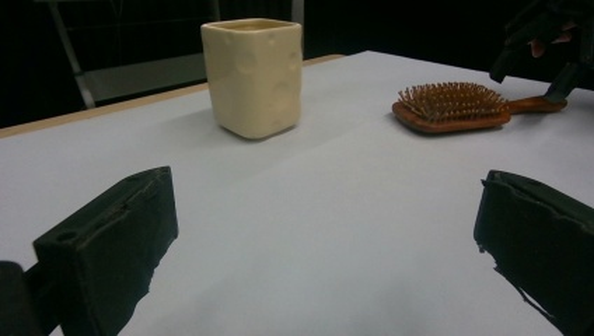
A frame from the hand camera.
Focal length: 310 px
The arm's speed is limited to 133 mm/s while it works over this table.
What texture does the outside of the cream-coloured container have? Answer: It has shallow round dimples on its sides.
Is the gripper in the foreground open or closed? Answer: The gripper is open.
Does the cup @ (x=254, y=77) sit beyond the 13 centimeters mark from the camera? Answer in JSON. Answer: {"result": true}
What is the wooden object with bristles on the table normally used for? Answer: Brushing hair
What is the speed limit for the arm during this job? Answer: 133 mm/s
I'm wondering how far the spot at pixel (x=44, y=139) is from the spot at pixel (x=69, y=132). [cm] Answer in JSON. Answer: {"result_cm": 2.5}
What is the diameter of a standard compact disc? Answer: 12 centimetres
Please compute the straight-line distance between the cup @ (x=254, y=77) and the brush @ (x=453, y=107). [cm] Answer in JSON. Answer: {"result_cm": 22.8}
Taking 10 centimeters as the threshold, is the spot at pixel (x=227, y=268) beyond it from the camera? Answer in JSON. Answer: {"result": true}
